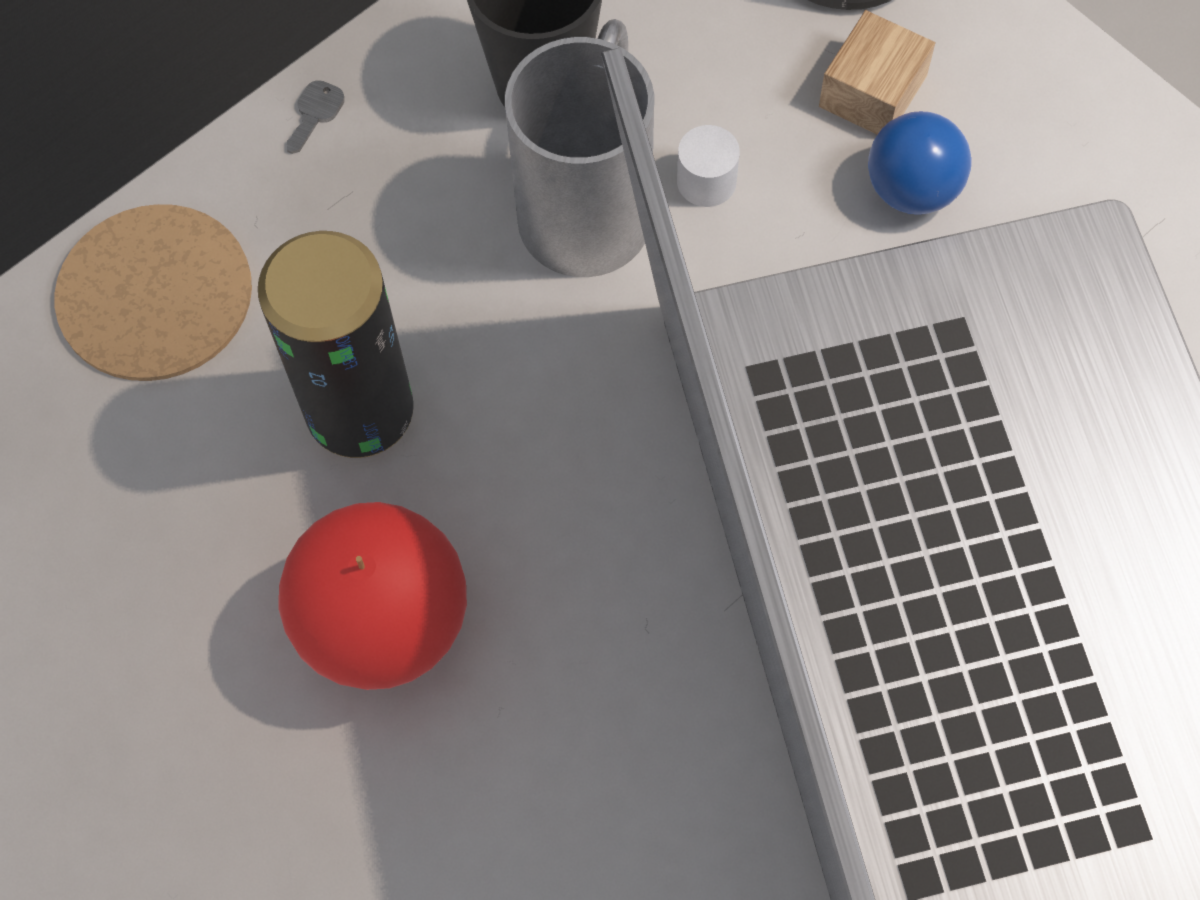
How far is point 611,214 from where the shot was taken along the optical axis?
0.884 m

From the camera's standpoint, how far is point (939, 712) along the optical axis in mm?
831

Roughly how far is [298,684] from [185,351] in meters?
0.181

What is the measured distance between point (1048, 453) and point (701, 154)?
22.6 centimetres

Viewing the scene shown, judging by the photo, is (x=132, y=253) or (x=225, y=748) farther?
(x=132, y=253)

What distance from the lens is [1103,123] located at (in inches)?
38.06

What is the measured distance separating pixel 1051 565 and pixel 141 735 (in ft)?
1.393

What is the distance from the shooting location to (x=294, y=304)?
2.559 feet

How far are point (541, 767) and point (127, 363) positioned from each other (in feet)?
0.946

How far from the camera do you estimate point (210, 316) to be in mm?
925

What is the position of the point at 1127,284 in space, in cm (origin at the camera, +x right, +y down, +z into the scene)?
(26.0, -8.2, 91.6)

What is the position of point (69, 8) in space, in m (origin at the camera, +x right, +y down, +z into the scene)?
(-0.374, -0.311, 1.307)

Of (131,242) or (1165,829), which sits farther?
(131,242)

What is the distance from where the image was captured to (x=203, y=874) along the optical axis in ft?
2.691

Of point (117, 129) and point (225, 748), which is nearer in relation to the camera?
point (225, 748)

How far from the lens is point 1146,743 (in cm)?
82.5

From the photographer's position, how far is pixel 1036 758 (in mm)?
823
